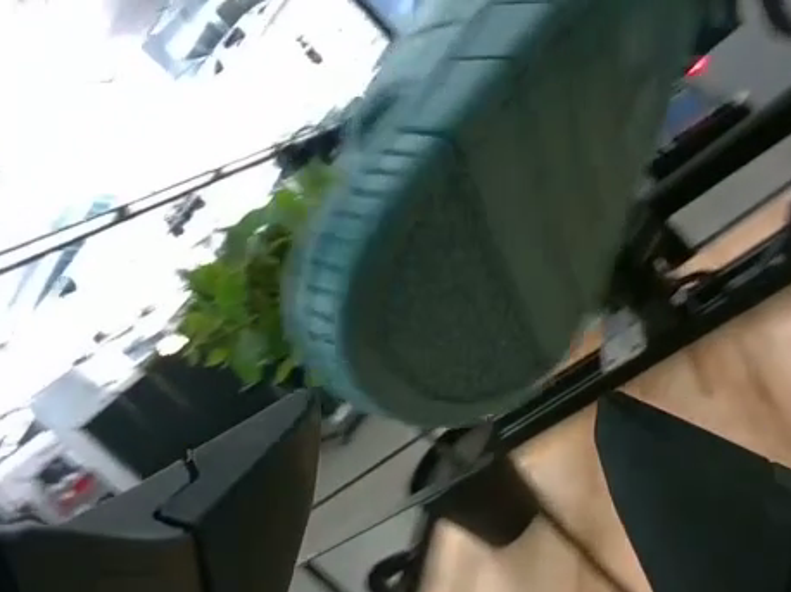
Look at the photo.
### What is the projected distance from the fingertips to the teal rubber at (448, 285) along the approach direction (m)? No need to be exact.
0.02

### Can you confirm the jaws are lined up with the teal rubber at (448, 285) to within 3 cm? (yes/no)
Yes

